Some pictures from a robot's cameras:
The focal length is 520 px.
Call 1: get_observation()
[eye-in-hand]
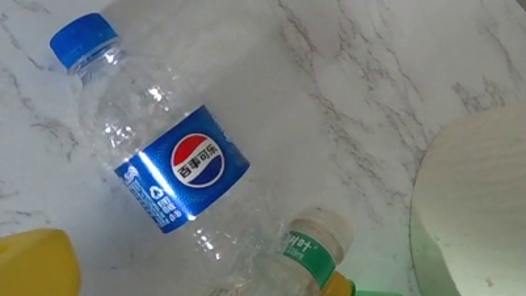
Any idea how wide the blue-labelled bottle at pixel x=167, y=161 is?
Something like 5.4 centimeters.

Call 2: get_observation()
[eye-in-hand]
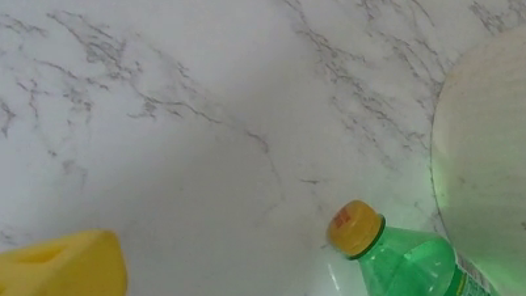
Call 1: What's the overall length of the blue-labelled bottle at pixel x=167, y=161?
My estimate is 17.2 centimeters.

